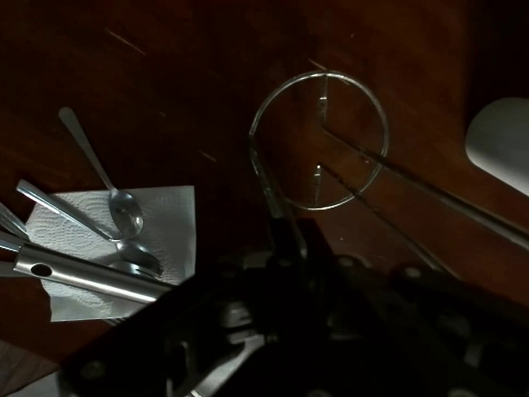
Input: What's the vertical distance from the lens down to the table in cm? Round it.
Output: 38 centimeters
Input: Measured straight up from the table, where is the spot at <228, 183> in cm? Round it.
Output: 0 centimeters
